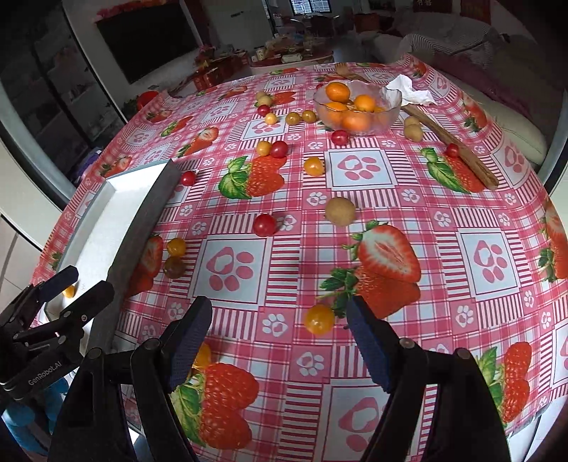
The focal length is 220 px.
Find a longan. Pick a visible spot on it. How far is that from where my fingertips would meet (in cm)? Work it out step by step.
Where the fingertips would meet: at (280, 303), depth: about 12.9 cm
Longan: at (340, 210), depth: about 17.1 cm
Forward = object depth - fingertip depth = 17.1 - 12.9 = 4.2 cm
Right of the fingertips: about 4.9 cm
Down from the fingertips: about -6.3 cm
Straight-line distance = sqrt(forward^2 + right^2 + down^2) = sqrt(4.2^2 + 4.9^2 + (-6.3)^2) = 9.0 cm
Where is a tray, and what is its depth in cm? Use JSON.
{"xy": [107, 210], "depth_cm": 31.6}
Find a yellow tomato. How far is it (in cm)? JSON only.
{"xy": [318, 319], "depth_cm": 13.6}
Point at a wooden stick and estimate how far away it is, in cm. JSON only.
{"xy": [449, 139], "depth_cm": 20.5}
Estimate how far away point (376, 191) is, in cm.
19.7
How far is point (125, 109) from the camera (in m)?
1.418
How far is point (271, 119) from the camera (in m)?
0.302
